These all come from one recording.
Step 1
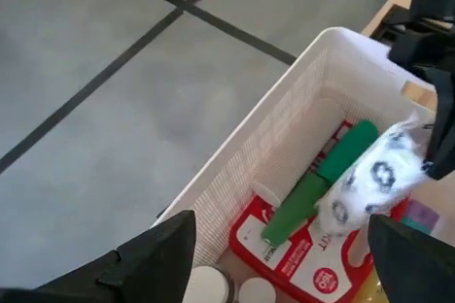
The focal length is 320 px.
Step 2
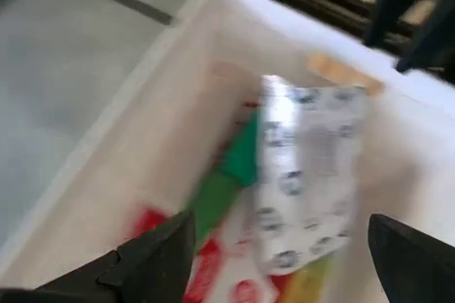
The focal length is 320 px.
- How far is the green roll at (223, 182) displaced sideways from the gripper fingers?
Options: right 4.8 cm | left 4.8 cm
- left 4.8 cm
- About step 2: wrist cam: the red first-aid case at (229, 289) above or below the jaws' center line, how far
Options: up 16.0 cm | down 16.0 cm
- down 16.0 cm
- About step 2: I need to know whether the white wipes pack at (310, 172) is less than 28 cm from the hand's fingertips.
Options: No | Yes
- Yes
